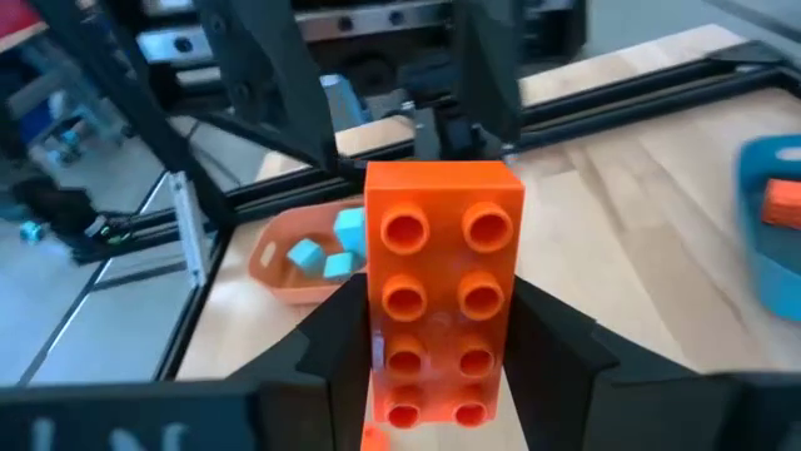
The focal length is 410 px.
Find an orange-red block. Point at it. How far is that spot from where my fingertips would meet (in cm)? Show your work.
Where the fingertips would meet: at (437, 291), depth ~ 10.9 cm
Orange-red block: at (441, 287), depth ~ 8.6 cm
Ahead = object depth - fingertip depth = 8.6 - 10.9 = -2.3 cm
Right of the fingertips ~ -0.2 cm
Down from the fingertips ~ -0.5 cm
Total distance = sqrt(ahead**2 + right**2 + down**2) = sqrt((-2.3)**2 + (-0.2)**2 + (-0.5)**2) = 2.4 cm
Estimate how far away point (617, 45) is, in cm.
220.8
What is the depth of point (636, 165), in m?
0.436
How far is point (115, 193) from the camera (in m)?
2.750
